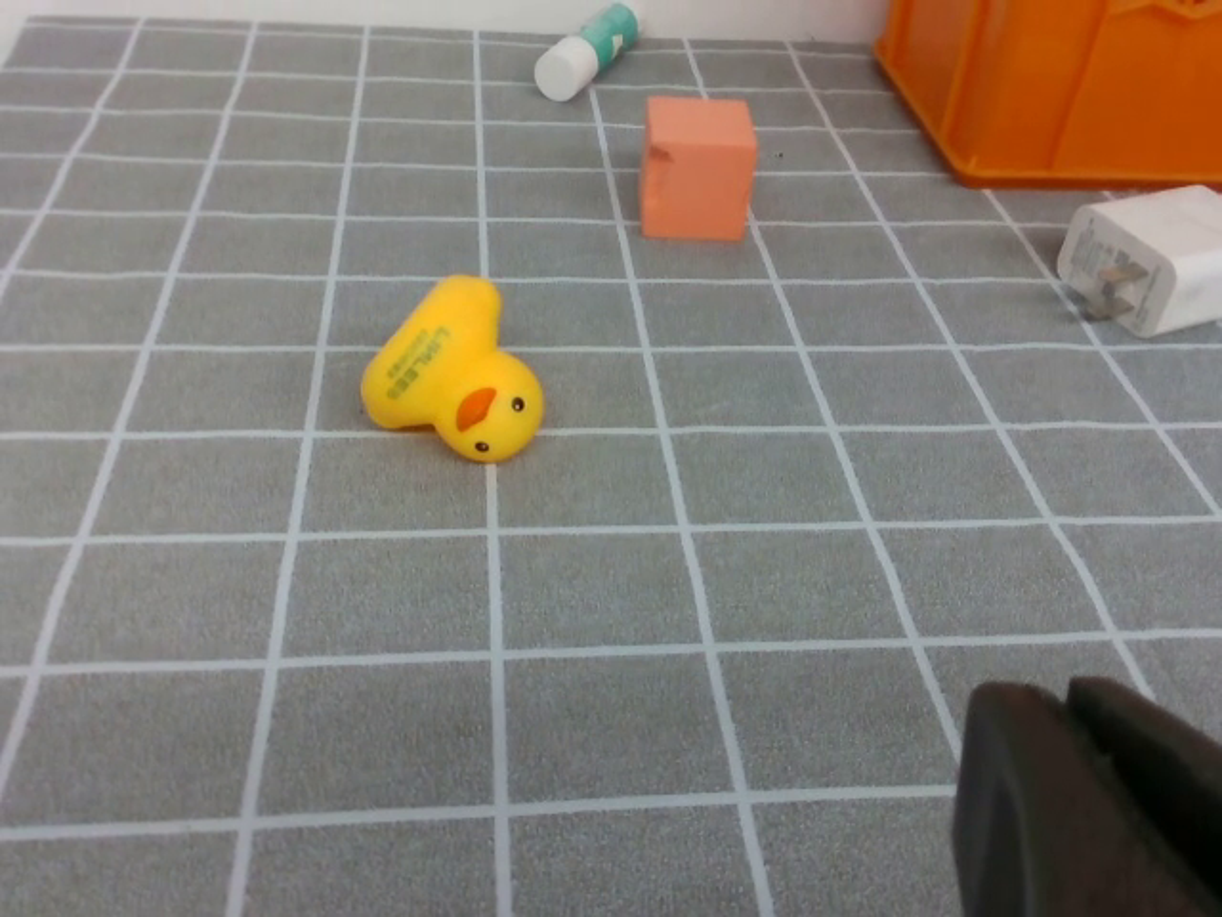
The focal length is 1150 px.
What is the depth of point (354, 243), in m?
0.399
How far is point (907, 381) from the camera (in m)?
0.358
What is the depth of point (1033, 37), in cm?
42.5
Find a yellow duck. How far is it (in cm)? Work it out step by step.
Location: (443, 377)
Opposite edges: (401, 327), (534, 436)
Span in pixels = sqrt((534 - 401)^2 + (436 - 327)^2) = 172 px
Real span ≈ 4.4 cm
Depth = focal length * real span / span in pixels = 1150 * 4.4 / 172 = 29.4 cm
